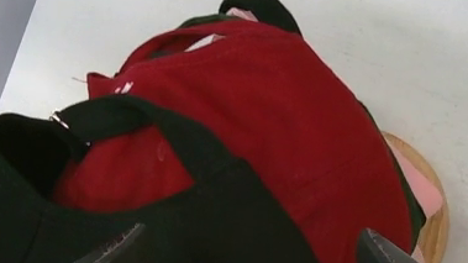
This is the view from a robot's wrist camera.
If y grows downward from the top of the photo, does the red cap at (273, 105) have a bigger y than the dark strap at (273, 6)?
yes
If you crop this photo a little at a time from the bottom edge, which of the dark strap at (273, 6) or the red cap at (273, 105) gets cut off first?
the red cap
